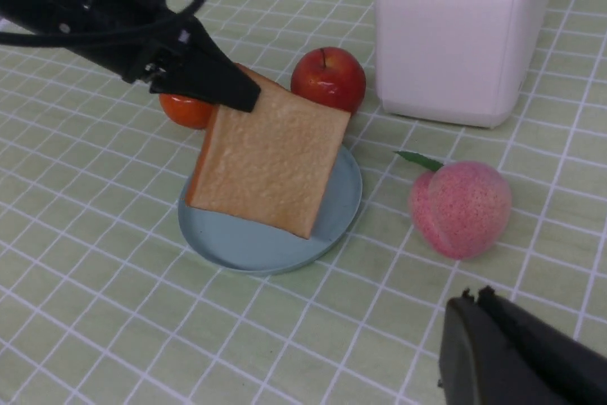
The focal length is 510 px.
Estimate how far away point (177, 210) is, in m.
0.546
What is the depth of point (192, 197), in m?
0.404
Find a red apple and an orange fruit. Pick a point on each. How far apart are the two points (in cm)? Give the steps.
Red apple: pixel (329, 75), depth ~ 52.1 cm
Orange fruit: pixel (187, 110), depth ~ 58.0 cm
Difference in the image plane ~ 15.7 cm
Depth difference = 58.0 - 52.1 = 5.9 cm
Straight-line distance = sqrt(difference in the image plane**2 + depth difference**2) = sqrt(15.7**2 + 5.9**2) = 16.8 cm
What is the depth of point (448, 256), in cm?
41.9
